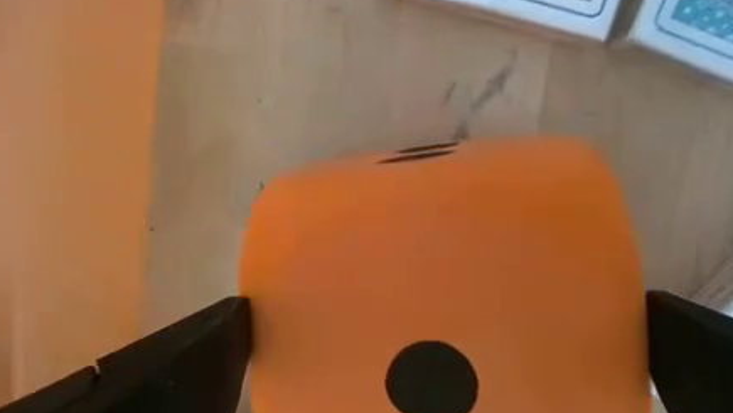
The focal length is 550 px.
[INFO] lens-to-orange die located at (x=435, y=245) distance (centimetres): 9.9
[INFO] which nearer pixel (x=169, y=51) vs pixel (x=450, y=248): pixel (x=450, y=248)
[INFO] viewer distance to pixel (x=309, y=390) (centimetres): 10.4
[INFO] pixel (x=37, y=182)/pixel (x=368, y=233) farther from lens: pixel (x=37, y=182)
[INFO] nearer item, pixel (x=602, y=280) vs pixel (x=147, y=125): pixel (x=602, y=280)
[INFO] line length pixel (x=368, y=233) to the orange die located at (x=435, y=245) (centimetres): 1.3
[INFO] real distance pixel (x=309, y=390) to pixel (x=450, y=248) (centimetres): 3.8
